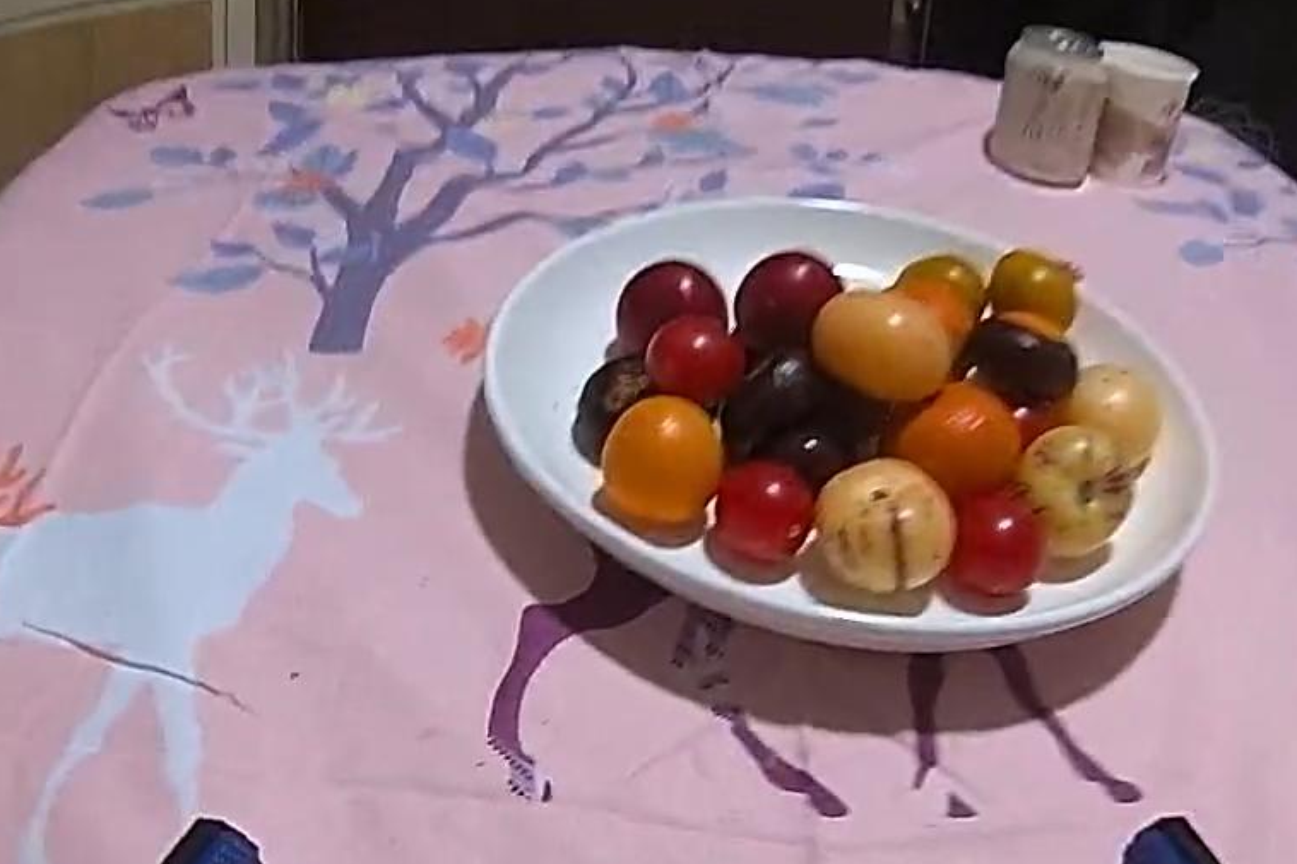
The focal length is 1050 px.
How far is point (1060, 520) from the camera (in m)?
0.31
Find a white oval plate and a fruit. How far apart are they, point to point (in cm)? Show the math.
White oval plate: pixel (555, 320), depth ≈ 38.1 cm
Fruit: pixel (888, 529), depth ≈ 28.5 cm
Gap across the image ≈ 13.0 cm
Depth gap = 38.1 - 28.5 = 9.6 cm
Distance = √(gap across the image² + depth gap²) = √(13.0² + 9.6²) = 16.2 cm
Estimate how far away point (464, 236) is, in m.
0.47
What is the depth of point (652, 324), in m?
0.37
